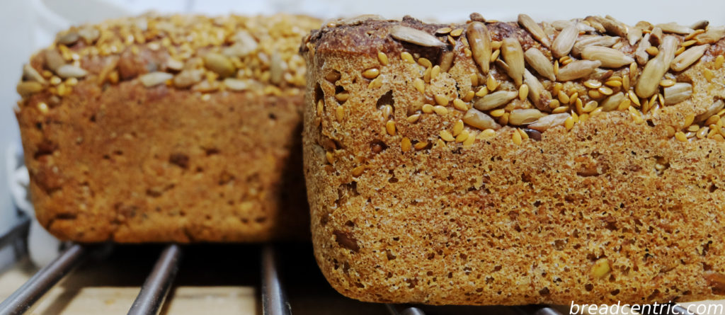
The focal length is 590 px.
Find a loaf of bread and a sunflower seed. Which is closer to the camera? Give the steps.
Loaf of bread: pixel (168, 130), depth ~ 15.8 cm
Sunflower seed: pixel (656, 68), depth ~ 11.3 cm
Depths: 11.3 < 15.8
Answer: sunflower seed
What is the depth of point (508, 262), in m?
0.120
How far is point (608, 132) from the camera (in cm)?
11.6
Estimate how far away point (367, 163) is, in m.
0.114
